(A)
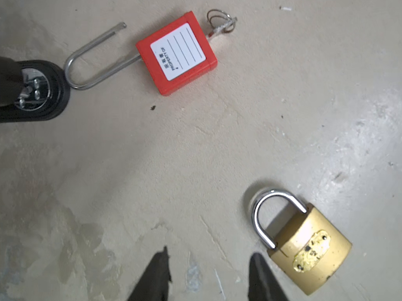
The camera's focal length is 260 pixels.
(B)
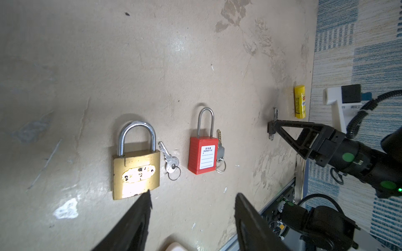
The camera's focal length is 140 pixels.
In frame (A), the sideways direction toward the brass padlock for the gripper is right.
